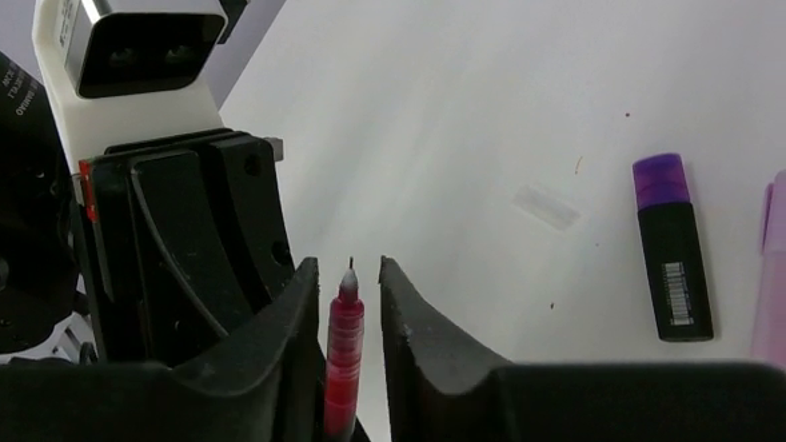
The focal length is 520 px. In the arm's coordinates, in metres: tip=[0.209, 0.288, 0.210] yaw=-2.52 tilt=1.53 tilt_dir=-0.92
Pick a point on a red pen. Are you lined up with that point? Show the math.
Red pen: at (346, 310)
Where the gripper would land if lowered vertically: (579, 418)
Error right in the image ≈ 0.004 m
Error up in the image ≈ -0.015 m (as if seen from straight overhead; perspective puts the point's pixel above the landing spot)
Image right, in the arm's axes = (cos(yaw), sin(yaw)) = (cos(-2.52), sin(-2.52)) = (-0.813, -0.582)
Image up, in the arm's axes = (-sin(yaw), cos(yaw)) = (0.582, -0.813)
Move = error right · image right + error up · image up = 0.004 · (-0.813, -0.582) + (-0.015) · (0.582, -0.813) = (-0.012, 0.010) m
Goal = tip + move = (0.209, 0.288) + (-0.012, 0.010) = (0.197, 0.298) m
Length of the move = √((-0.012)² + 0.010²) = 0.016 m
Lined up (within 0.02 m)? 0.016 < 0.02, so yes
